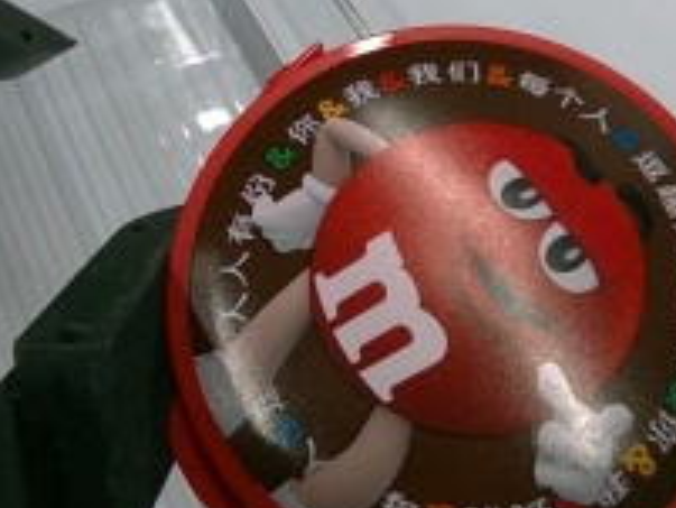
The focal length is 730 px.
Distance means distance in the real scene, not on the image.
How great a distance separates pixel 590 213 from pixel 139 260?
0.045 meters

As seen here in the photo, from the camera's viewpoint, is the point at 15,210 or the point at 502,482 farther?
the point at 15,210

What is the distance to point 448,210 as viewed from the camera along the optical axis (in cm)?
7.0

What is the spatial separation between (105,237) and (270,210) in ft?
0.691

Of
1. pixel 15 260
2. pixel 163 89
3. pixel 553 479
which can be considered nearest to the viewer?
pixel 553 479

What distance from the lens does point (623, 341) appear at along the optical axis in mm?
68

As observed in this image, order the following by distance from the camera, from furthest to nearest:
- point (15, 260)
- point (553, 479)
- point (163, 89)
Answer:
point (163, 89) > point (15, 260) > point (553, 479)

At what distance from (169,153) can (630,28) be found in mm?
212

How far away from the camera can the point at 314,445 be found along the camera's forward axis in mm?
68

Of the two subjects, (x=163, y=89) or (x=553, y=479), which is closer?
(x=553, y=479)

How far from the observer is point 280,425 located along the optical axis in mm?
69

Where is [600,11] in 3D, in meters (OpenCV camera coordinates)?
(0.122, -0.113, 0.325)

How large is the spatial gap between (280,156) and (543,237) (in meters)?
0.027

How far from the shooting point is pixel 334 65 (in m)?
0.074

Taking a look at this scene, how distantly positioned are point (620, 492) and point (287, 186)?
42 mm

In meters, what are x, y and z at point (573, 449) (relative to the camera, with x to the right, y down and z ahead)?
(0.021, 0.018, 0.066)

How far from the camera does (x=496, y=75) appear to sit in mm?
72

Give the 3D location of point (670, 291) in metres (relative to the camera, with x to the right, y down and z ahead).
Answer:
(0.032, 0.004, 0.069)

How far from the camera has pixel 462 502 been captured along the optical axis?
0.218ft

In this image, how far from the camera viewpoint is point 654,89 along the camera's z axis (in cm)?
30.8

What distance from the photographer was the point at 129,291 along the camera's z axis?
0.070m

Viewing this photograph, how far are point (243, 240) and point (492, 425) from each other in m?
0.029

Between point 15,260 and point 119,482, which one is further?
point 15,260
